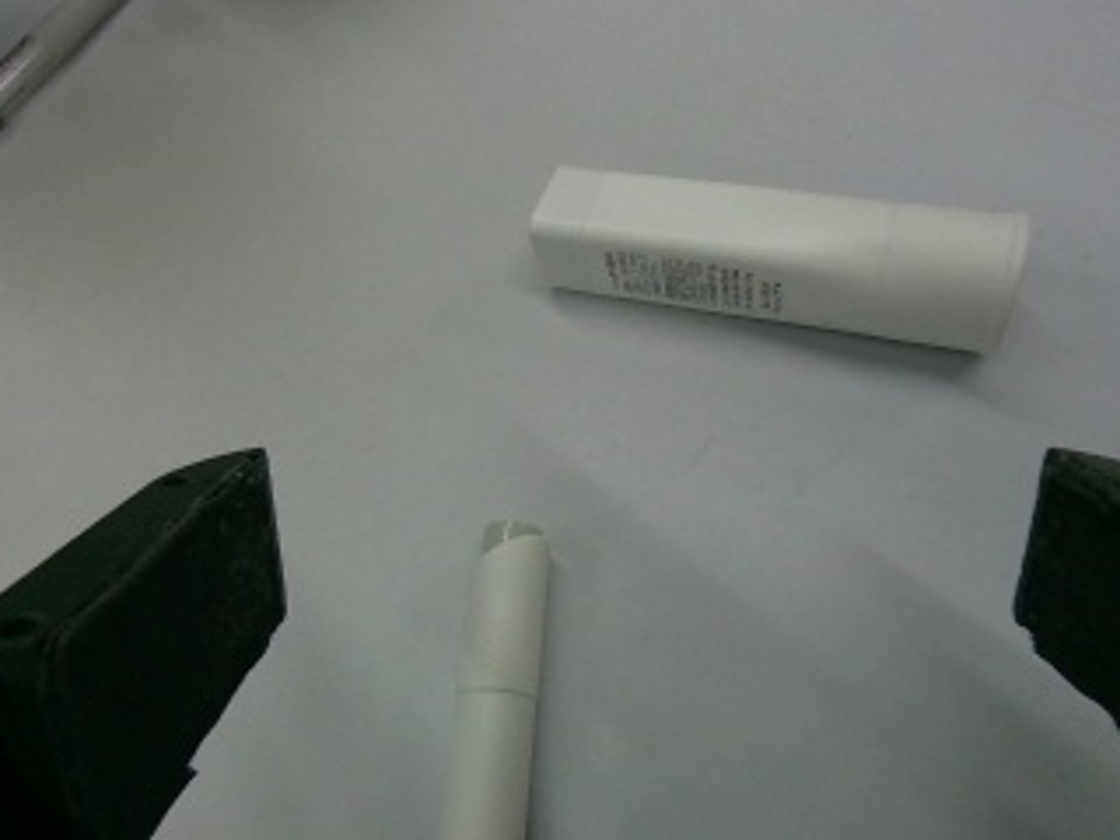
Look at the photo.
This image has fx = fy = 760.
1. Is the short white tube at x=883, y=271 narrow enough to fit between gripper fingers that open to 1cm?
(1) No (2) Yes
1
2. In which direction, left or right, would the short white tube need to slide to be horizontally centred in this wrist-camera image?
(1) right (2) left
2
